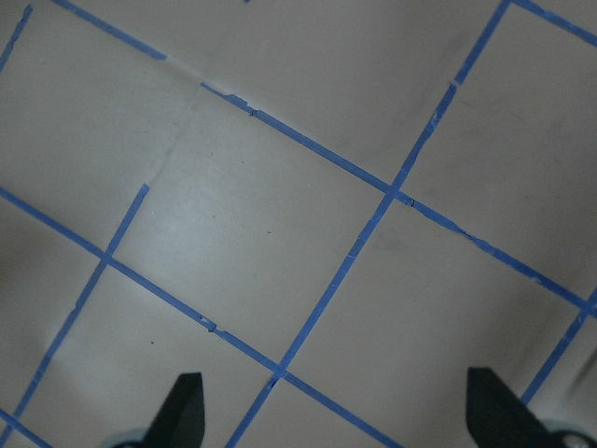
**Question:** In terms of distance to the camera, which is greater: point (96, 318) or point (499, 395)? Answer in JSON.
**Answer:** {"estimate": "point (96, 318)"}

**Question:** I want to know how far point (153, 221) is from the camera. (Unit: cm) No need to be exact. Answer in JSON.
**Answer:** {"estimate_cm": 51}

**Question:** Give me the range from the camera to point (319, 356). (Unit: cm) No need to be exact. Answer in JSON.
**Answer:** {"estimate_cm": 49}

**Question:** Next, the distance between point (319, 356) and point (153, 221). (Unit: cm) No need to be exact. Answer in JSON.
**Answer:** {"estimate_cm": 25}

**Question:** Camera-to-point (372, 259) range, in cm? No need to be exact. Answer in JSON.
**Answer:** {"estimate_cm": 48}

**Question:** Checking: how far is point (493, 184) from my camera right now, in cm? No need to be exact. Answer in JSON.
**Answer:** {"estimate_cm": 46}

